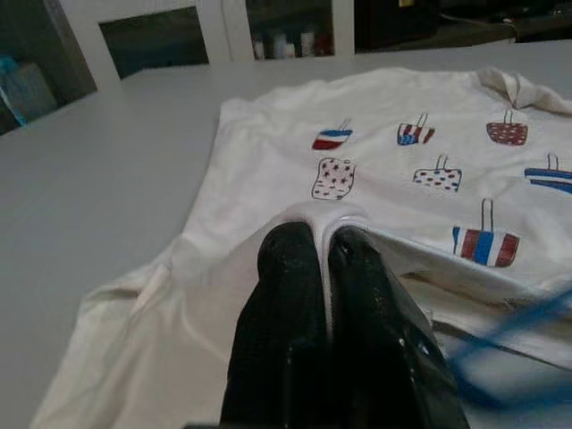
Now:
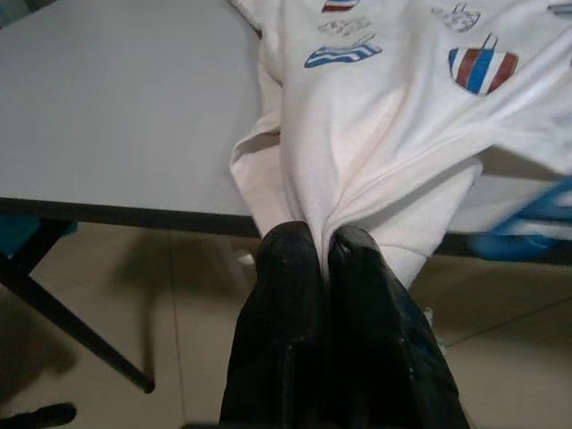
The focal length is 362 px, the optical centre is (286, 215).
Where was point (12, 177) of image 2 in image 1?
out of view
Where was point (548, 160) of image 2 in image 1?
out of view
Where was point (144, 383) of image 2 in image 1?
out of view
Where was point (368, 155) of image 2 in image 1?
out of view
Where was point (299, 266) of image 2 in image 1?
on the gripper
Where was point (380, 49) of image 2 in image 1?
hidden
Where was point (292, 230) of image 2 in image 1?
on the gripper
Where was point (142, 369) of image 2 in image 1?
out of view
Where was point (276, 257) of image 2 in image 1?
on the gripper
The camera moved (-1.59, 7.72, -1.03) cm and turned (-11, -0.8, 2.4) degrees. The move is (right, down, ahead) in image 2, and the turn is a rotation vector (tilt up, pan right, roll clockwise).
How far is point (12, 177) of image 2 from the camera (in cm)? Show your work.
Match in image 1: out of view, so can't triangulate
Estimated depth ~ 23.6 cm
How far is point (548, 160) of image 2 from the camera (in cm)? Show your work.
Match in image 1: out of view, so can't triangulate
Estimated depth ~ 14.6 cm
